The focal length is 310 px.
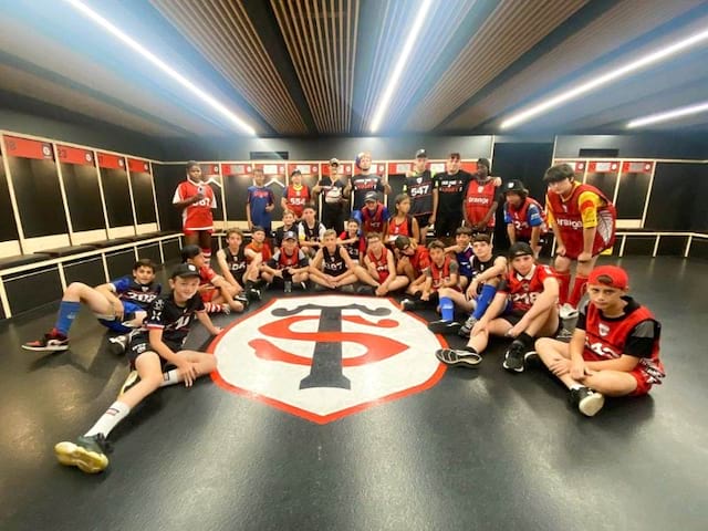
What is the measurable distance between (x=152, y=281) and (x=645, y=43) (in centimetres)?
509

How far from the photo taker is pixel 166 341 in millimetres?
1906

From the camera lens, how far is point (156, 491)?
3.90 feet

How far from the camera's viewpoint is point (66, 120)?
4656mm

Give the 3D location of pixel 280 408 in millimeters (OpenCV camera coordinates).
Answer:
(-402, 782, 1677)

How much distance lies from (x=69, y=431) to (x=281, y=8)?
3.18m

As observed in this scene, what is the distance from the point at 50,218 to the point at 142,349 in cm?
379

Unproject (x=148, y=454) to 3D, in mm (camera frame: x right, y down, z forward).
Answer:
(-917, 843, 1373)

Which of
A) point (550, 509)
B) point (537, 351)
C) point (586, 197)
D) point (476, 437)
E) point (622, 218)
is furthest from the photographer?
point (622, 218)

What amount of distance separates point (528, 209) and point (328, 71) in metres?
2.92

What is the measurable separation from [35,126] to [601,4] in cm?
653

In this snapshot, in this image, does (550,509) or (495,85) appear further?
(495,85)

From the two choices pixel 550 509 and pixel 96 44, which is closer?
pixel 550 509

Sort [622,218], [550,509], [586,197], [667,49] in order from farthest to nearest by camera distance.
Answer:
[622,218] → [667,49] → [586,197] → [550,509]

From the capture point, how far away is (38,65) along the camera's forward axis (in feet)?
10.8

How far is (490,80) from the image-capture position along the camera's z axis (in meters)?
4.02

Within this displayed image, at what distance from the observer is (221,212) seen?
23.5 ft

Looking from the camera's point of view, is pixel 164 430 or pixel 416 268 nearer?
pixel 164 430

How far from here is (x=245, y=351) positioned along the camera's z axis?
2320mm

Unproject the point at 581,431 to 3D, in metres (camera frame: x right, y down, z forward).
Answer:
(1.14, 0.83, 1.53)

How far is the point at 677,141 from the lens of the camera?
22.1 feet

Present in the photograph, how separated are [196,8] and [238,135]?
5033 millimetres

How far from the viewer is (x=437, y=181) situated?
425 cm
